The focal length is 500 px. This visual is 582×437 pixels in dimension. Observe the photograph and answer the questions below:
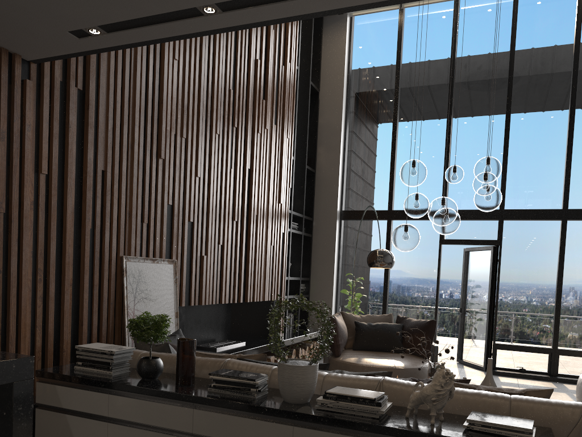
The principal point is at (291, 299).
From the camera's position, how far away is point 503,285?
303 inches

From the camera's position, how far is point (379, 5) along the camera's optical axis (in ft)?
7.71

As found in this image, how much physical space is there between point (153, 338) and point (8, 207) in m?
1.27

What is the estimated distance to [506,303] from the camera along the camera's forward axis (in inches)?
303

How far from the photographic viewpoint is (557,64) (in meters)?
7.35

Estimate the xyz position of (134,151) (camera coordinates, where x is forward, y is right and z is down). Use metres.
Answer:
(4.11, -1.29, -1.22)

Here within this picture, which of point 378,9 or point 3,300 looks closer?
point 3,300

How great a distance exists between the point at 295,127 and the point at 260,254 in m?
2.43

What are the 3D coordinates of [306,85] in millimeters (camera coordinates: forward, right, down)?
(8065, 244, -3465)

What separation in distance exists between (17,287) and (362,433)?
2.40m

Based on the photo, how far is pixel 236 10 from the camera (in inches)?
96.7

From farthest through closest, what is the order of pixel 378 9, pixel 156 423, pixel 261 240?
1. pixel 378 9
2. pixel 261 240
3. pixel 156 423

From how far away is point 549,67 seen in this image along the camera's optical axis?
7.39 metres

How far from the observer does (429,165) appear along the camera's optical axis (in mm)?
8086

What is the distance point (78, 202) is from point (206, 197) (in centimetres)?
170

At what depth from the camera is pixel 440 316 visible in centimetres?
1252

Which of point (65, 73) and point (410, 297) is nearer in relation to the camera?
point (65, 73)

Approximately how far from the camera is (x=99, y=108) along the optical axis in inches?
147

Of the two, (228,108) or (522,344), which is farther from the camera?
(522,344)

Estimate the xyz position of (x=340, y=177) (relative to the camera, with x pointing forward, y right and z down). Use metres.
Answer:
(8.47, 0.85, -2.08)

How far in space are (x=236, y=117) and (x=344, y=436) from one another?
170 inches

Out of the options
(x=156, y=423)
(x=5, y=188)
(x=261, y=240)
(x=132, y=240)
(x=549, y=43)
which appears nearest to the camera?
(x=156, y=423)

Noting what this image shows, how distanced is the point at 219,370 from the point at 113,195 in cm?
191
